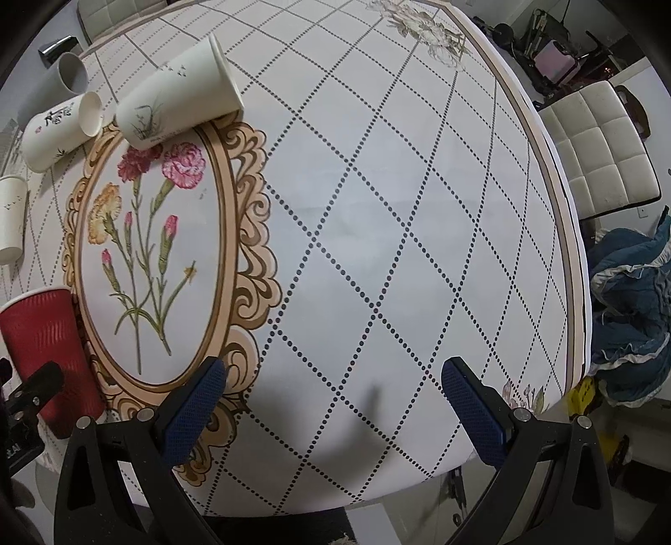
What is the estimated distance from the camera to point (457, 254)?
7.51 inches

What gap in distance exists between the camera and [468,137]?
0.659ft

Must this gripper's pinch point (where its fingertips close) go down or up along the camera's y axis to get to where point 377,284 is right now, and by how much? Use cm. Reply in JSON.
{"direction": "up", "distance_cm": 3.6}

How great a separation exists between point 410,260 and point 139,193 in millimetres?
225

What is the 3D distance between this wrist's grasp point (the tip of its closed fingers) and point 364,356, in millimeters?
54

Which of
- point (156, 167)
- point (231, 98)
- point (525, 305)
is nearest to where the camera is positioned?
point (231, 98)

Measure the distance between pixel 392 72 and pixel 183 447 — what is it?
1.056ft

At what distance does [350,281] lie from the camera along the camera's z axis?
0.178 meters

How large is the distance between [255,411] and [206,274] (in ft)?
0.339

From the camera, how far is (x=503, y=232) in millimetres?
200

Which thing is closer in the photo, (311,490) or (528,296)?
(311,490)

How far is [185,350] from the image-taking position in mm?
160

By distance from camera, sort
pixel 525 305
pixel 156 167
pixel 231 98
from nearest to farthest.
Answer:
1. pixel 231 98
2. pixel 156 167
3. pixel 525 305

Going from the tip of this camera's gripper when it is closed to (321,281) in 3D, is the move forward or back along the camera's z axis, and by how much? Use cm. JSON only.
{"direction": "forward", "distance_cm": 4.6}

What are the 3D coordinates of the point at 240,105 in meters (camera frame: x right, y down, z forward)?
(-0.068, -0.131, 0.147)

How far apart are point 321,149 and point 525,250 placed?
21.4cm

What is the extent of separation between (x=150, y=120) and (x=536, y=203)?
367 mm

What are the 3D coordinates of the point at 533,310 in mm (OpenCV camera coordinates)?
(202, 25, 203)

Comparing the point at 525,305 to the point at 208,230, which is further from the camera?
the point at 525,305

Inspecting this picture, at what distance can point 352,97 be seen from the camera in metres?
0.186

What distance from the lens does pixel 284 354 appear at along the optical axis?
0.170 m

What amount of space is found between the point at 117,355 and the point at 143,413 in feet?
0.472

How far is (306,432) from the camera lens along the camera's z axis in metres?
0.168

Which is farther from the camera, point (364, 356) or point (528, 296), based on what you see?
point (528, 296)

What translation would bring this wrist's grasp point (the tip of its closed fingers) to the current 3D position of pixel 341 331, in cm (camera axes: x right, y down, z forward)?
(0.4, -0.5, 4.6)

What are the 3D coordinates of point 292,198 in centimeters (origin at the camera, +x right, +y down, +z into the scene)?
(-2.9, -6.1, 17.5)

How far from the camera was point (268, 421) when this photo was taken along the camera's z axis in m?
0.165
